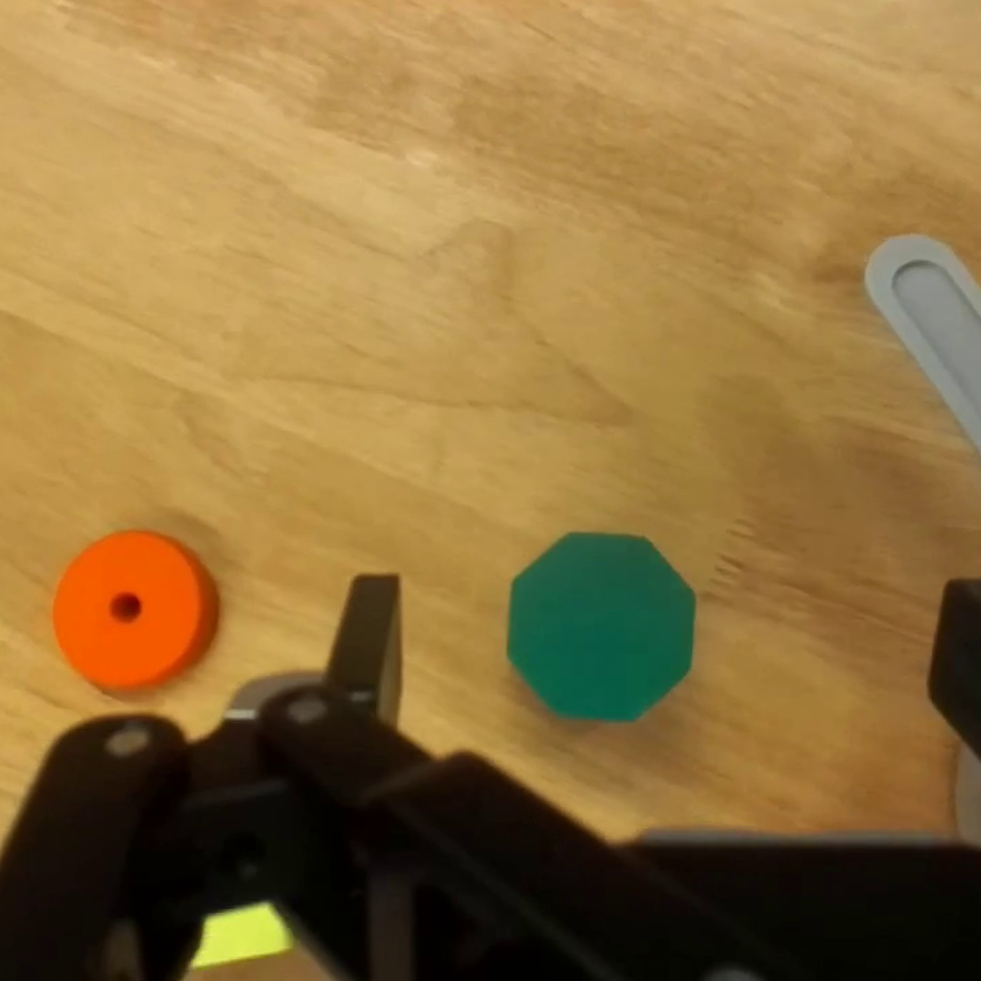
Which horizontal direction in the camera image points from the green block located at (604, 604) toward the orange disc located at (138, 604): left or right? left
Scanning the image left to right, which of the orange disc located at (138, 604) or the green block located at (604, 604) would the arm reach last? the green block
